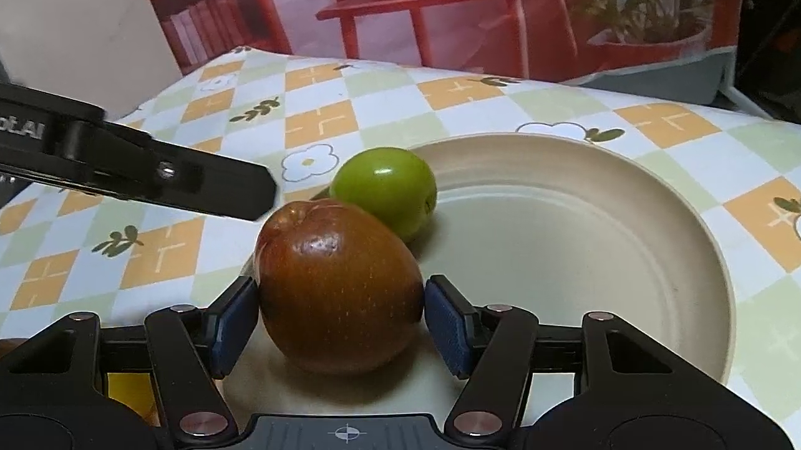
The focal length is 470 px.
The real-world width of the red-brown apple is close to 0.048 meters.
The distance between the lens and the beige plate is 0.180 meters.
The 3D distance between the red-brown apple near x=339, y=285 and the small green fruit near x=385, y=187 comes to 0.078 meters.
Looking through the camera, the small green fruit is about 0.196 meters away.
